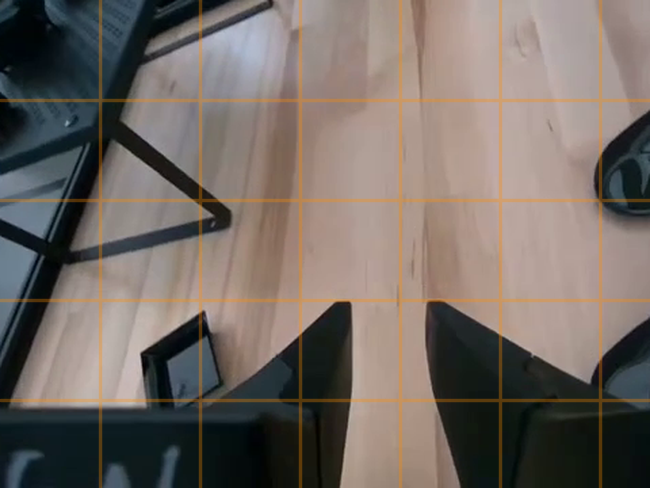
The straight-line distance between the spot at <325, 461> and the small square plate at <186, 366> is 28 cm.
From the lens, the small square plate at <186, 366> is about 33 cm away.
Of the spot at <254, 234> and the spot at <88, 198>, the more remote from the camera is the spot at <88, 198>.
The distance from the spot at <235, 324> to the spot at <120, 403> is 11 cm.
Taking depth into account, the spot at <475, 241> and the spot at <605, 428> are 24 cm apart.
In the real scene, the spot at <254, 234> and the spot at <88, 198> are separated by 26 cm, point to point.
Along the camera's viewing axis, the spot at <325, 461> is 7 cm out.
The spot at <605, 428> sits 4 cm from the camera.
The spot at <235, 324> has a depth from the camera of 33 cm.
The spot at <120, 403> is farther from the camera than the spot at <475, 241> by 8 cm.
